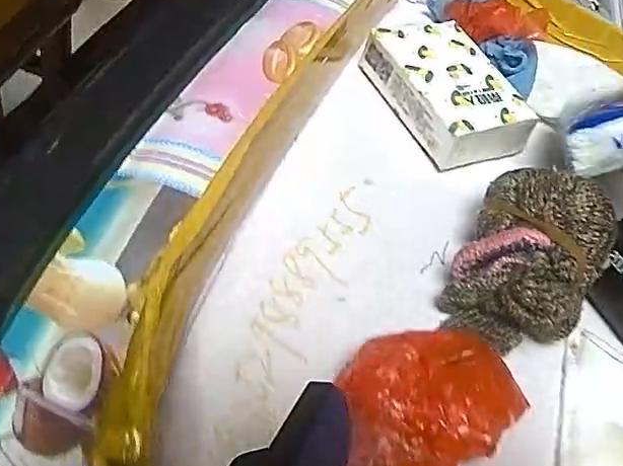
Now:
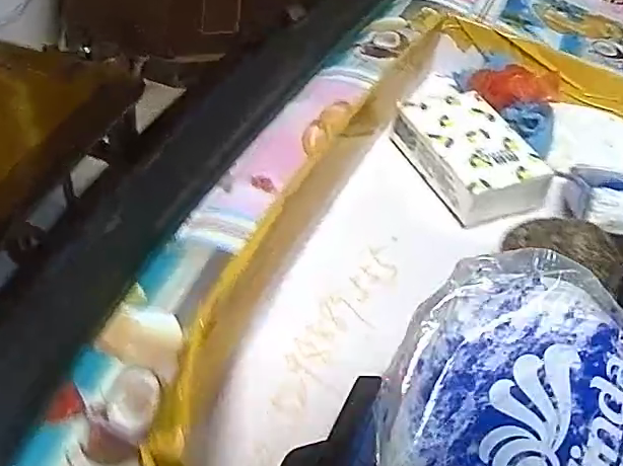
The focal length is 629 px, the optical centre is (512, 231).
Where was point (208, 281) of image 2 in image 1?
[158, 227]
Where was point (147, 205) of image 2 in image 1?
[89, 133]
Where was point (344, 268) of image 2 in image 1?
[311, 214]
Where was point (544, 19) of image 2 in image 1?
out of view
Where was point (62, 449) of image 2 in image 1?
out of view
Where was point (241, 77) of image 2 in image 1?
out of view
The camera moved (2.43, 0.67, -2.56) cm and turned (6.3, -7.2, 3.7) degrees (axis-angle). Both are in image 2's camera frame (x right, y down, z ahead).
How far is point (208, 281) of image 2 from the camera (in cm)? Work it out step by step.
Match in image 1: (158, 227)
Lens distortion: too large to triangulate
Estimated depth ~ 22.5 cm
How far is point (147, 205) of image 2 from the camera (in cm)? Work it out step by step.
Match in image 1: (89, 133)
Lens distortion: too large to triangulate
Estimated depth ~ 23.8 cm
